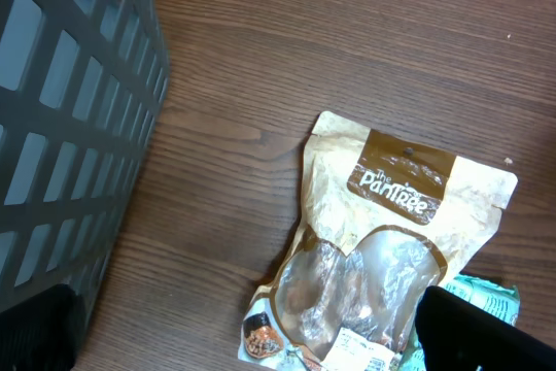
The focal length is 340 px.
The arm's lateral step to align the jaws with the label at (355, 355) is 9.3 centimetres to the right.
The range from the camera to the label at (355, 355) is 26.2 centimetres.
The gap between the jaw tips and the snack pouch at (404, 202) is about 21.0 centimetres.
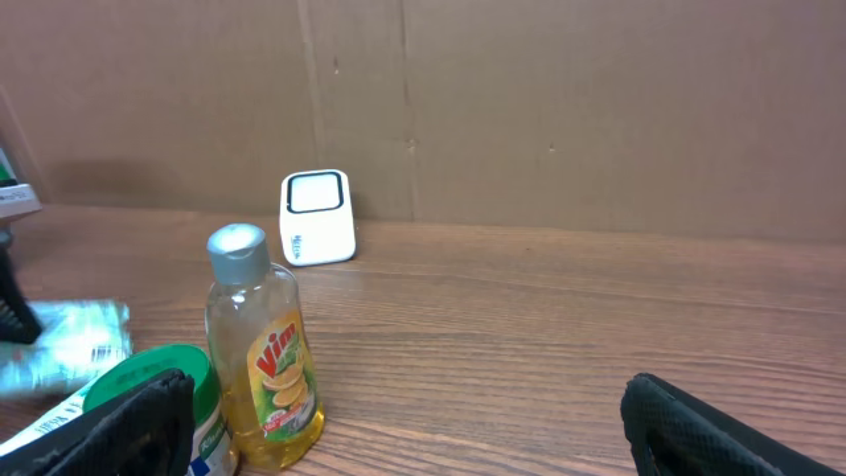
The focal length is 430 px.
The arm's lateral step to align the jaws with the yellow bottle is 9.3 centimetres to the left.
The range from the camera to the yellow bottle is 24.8 centimetres.
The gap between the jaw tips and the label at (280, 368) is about 19.2 centimetres.
